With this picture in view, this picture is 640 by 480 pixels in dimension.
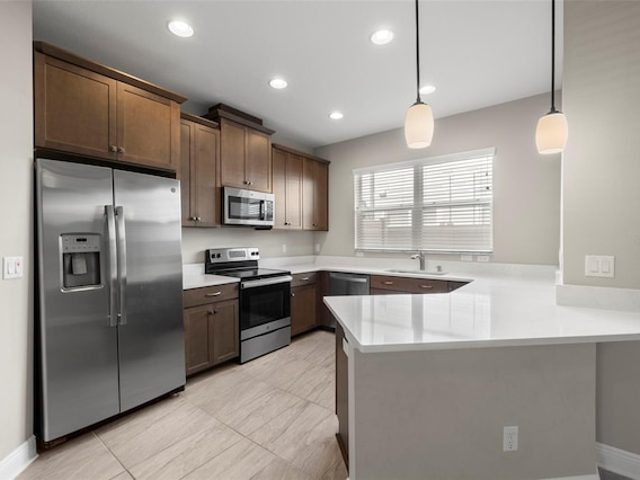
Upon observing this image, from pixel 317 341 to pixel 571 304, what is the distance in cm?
265

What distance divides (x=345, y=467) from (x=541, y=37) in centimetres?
313

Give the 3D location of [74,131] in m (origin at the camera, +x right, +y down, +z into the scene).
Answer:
(-1.62, -0.72, 2.04)

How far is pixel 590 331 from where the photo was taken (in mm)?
1276

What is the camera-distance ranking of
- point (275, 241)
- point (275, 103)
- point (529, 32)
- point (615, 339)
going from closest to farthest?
point (615, 339), point (529, 32), point (275, 103), point (275, 241)

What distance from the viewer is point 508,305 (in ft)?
5.85

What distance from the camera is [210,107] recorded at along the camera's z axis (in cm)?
340

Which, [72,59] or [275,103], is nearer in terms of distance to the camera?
[72,59]

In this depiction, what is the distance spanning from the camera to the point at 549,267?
3.24 m

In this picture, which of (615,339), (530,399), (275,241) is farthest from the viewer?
(275,241)

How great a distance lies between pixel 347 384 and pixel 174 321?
154 cm

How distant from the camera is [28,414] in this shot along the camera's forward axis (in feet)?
5.87

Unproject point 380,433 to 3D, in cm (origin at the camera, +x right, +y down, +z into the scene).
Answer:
(28, 91, 148)

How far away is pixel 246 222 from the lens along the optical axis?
349 cm

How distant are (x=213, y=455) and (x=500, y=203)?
3.54 meters

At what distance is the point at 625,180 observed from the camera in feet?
5.37

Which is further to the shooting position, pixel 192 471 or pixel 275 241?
pixel 275 241

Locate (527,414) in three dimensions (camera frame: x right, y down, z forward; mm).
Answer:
(1001, 839, 1533)

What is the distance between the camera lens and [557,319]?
58.0 inches

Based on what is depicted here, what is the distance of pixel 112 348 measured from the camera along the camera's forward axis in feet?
6.93

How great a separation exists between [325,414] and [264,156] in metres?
2.80

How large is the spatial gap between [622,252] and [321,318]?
10.3ft

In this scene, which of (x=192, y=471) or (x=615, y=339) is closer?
(x=615, y=339)
